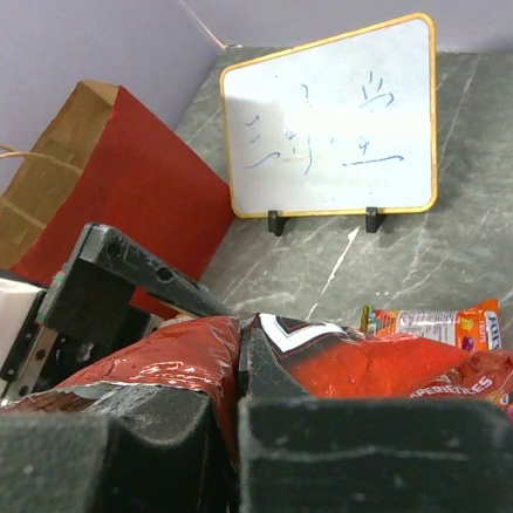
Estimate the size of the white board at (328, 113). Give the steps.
Actual size: about 21.0 cm
Edge pixels: (326, 39), (332, 214)
Apparent size = sqrt((332 - 326)^2 + (214 - 39)^2) = 175 px
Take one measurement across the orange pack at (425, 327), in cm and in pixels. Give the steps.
Actual size: about 13.2 cm
Edge pixels: (364, 331), (499, 324)
Apparent size = sqrt((499 - 364)^2 + (331 - 324)^2) = 135 px
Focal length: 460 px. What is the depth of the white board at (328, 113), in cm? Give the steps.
Depth = focal length * actual size / apparent size = 460 * 21.0 / 175 = 55.2 cm
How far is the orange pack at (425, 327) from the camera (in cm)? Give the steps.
Depth = focal length * actual size / apparent size = 460 * 13.2 / 135 = 45.0 cm
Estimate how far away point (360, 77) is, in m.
0.538
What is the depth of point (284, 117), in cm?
60.9
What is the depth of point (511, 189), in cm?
50.3
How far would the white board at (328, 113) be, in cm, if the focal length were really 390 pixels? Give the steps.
Depth = focal length * actual size / apparent size = 390 * 21.0 / 175 = 46.8 cm
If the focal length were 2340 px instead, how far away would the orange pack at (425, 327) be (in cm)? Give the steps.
Depth = focal length * actual size / apparent size = 2340 * 13.2 / 135 = 228.8 cm
